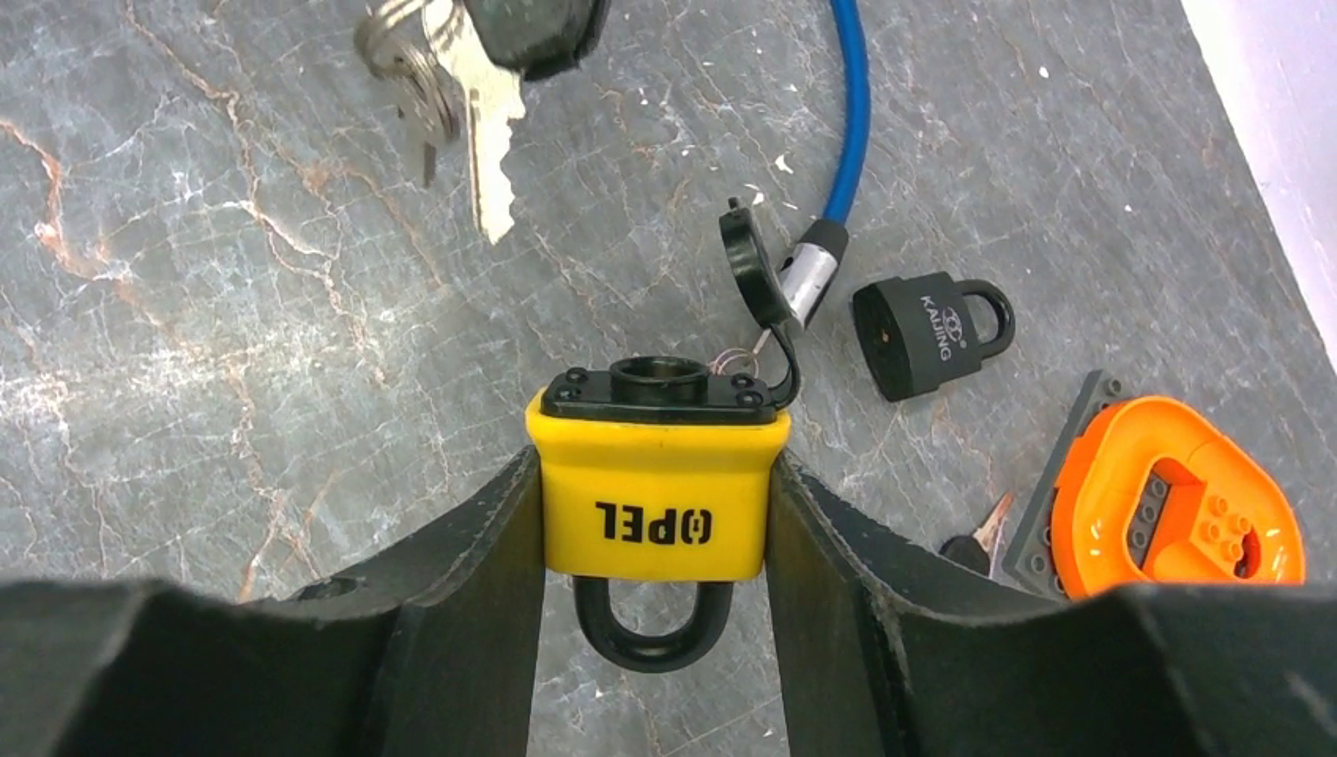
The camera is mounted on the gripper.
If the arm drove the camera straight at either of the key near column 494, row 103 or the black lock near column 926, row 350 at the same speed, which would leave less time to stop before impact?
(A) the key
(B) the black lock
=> A
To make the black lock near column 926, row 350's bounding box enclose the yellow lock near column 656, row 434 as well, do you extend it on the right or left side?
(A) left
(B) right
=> A
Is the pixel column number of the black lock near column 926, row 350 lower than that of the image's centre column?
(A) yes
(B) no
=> B
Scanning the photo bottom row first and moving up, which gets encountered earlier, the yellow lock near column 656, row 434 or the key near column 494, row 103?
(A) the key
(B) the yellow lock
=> B
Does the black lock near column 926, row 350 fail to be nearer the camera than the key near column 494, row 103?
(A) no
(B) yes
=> B
